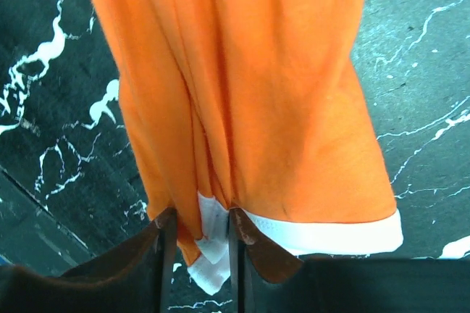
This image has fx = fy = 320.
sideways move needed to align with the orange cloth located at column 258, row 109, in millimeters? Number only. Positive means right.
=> 25
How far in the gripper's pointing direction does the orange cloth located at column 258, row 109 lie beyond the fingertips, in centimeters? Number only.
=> 2.0
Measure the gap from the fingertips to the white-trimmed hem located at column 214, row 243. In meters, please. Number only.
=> 0.017
